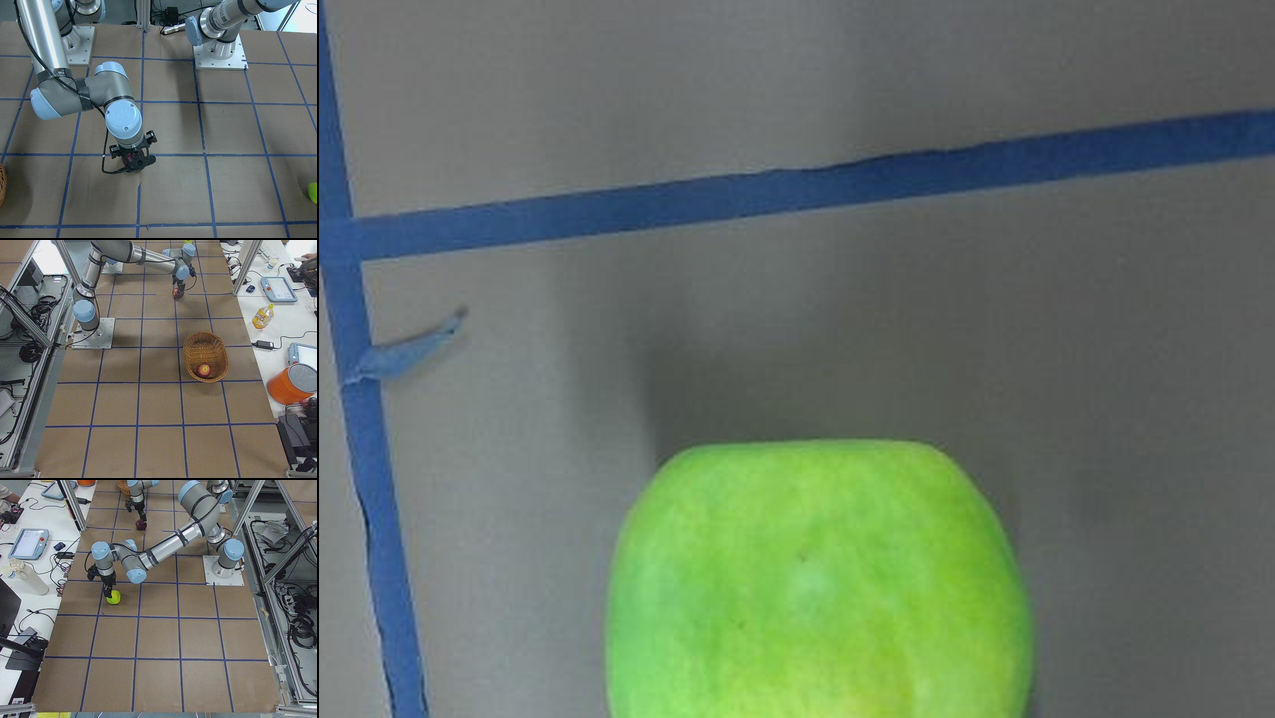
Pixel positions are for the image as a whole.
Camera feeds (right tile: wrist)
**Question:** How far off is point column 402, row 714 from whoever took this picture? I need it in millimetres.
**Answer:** around 252 mm

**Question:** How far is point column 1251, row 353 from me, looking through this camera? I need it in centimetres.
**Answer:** around 23.4 cm

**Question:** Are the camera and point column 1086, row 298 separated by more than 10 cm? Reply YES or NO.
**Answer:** YES

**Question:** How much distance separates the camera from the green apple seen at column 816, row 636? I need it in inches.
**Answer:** around 6.8 in

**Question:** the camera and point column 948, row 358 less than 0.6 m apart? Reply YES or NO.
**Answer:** YES

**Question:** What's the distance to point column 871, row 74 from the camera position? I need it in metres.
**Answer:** around 0.232 m

